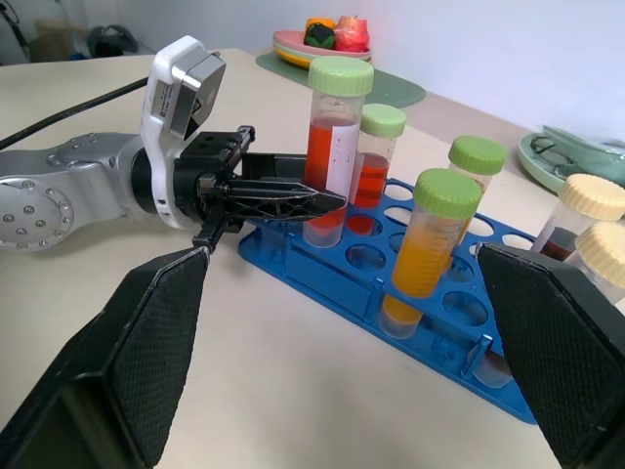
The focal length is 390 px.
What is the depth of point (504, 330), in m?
0.088
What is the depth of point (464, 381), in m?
0.249
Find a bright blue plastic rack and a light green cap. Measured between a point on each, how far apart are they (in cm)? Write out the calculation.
Bright blue plastic rack: pixel (346, 277), depth: about 26.6 cm
Light green cap: pixel (344, 77), depth: about 20.4 cm
Difference across the image: about 11.4 cm
Depth difference = 26.6 - 20.4 = 6.2 cm
Total distance = sqrt(difference across the image^2 + depth difference^2) = sqrt(11.4^2 + 6.2^2) = 13.0 cm
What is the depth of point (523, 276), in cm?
8.1
